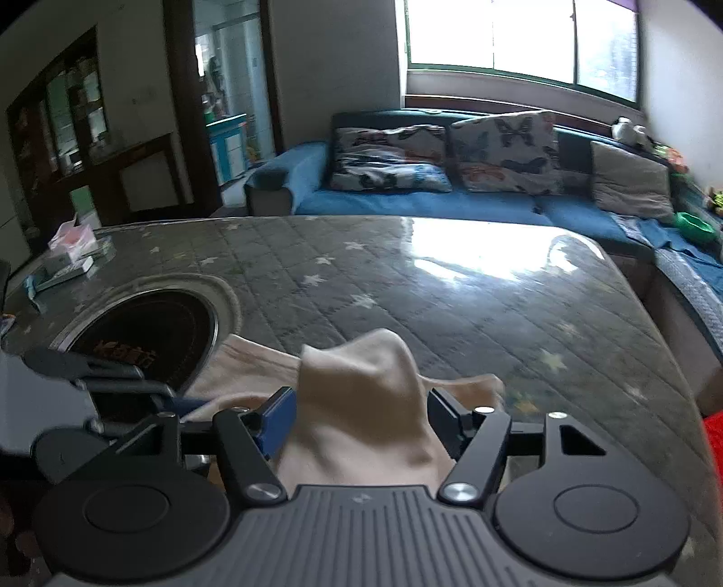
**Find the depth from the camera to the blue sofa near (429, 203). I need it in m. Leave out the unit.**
1.43

